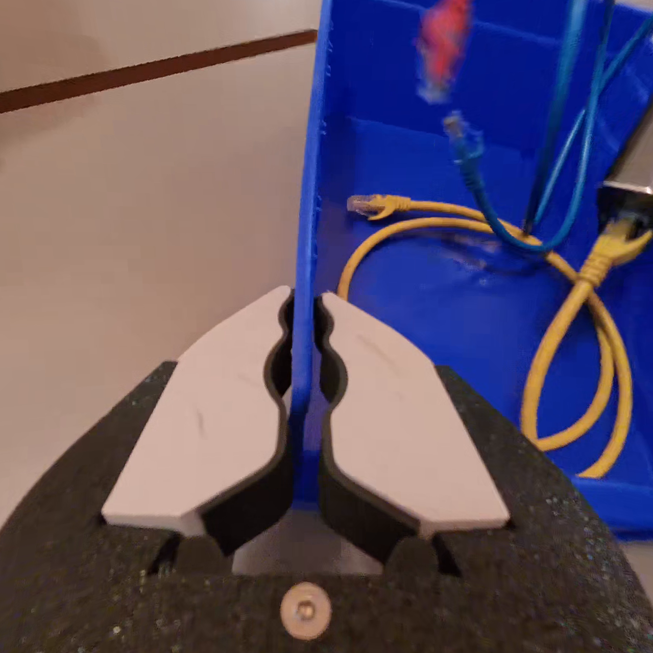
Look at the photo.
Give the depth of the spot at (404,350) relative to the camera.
~9.9 centimeters
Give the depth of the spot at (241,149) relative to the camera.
~28.1 centimeters
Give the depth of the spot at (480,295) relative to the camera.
~25.2 centimeters
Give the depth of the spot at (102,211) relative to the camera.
~23.0 centimeters
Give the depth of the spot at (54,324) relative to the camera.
~19.1 centimeters
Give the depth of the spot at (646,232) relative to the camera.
~18.7 centimeters
